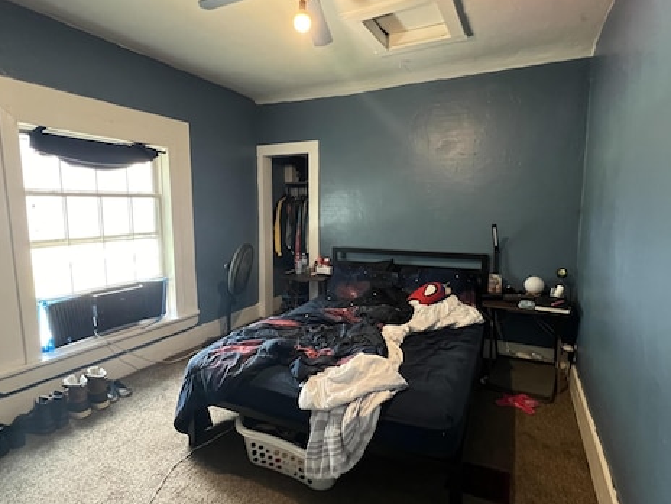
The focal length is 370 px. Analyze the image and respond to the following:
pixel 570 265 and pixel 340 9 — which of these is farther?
pixel 570 265

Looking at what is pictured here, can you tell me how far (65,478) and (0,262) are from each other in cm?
132

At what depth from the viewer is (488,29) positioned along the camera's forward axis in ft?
8.37

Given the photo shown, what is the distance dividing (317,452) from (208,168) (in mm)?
2919

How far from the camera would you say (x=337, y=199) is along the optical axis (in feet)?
12.9

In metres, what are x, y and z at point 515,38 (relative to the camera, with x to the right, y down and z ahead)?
(1.31, -1.55, 2.68)

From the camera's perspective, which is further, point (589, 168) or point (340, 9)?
point (589, 168)

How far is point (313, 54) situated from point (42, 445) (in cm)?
322

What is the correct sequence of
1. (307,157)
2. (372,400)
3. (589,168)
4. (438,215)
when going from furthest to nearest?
(307,157) > (438,215) > (589,168) > (372,400)

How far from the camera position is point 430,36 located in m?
2.70

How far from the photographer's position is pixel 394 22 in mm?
2574

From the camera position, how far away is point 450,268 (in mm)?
3355

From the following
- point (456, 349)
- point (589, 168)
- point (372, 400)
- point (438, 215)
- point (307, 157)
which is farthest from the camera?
point (307, 157)

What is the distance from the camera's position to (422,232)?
11.6 ft

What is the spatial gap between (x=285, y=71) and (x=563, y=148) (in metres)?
2.46

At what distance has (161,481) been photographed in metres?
1.86

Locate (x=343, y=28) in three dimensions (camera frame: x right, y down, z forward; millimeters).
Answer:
(55, -1528, 2525)

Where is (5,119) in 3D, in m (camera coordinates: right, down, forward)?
(-1.98, -0.79, 2.21)

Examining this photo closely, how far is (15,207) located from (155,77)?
4.94ft

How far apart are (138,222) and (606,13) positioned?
3.68 meters

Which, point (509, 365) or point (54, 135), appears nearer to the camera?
point (54, 135)

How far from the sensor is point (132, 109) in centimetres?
292

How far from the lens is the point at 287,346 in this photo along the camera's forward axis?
79.0 inches
